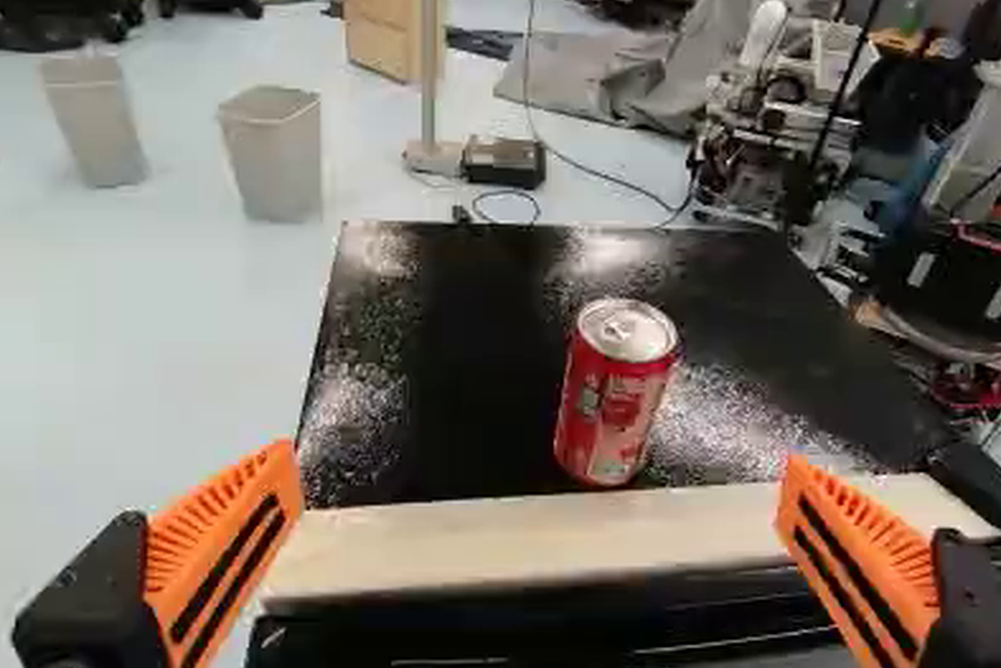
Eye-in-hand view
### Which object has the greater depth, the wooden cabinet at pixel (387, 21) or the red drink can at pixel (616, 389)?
The wooden cabinet

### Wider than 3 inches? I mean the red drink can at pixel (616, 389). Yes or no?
No

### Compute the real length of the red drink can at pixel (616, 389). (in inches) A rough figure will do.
5 inches

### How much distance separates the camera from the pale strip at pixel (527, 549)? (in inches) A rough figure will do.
13 inches

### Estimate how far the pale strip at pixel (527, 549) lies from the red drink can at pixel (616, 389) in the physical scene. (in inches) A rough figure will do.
4 inches

